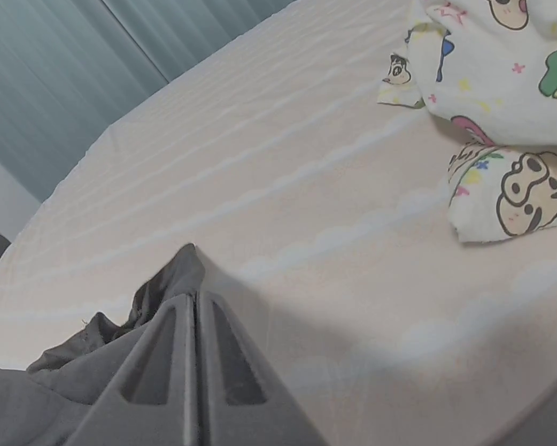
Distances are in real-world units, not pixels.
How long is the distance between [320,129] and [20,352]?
44.0cm

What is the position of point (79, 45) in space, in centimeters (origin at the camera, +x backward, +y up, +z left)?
(-101.0, 93.6, 102.9)

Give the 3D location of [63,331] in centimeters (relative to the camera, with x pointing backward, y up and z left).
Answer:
(-24.1, -13.4, 21.9)

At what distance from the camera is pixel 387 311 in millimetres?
146

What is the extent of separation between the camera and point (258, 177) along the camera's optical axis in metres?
0.269

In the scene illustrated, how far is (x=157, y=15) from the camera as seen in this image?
1.000 m

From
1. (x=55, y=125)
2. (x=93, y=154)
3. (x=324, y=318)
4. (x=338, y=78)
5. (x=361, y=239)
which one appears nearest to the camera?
(x=324, y=318)

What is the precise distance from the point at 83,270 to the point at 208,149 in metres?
0.239

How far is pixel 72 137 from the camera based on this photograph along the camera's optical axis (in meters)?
1.418

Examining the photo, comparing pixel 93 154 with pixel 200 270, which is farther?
pixel 93 154

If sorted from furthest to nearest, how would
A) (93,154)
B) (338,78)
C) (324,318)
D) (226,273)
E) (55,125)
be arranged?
(55,125)
(93,154)
(338,78)
(226,273)
(324,318)

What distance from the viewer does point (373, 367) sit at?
0.133 m

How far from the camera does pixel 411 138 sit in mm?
205

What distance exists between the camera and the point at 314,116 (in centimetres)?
28.9

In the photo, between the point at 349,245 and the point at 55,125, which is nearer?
the point at 349,245

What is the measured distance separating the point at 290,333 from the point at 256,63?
53.2cm

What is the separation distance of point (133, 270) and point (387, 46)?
1.281ft

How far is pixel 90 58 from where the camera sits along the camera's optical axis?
1.079 metres

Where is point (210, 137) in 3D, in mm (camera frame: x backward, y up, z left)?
(-386, 124, 97)

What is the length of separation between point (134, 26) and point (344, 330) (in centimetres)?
151.2

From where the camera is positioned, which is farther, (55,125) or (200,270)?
(55,125)

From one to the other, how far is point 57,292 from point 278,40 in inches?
26.30

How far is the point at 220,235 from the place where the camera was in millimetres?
240
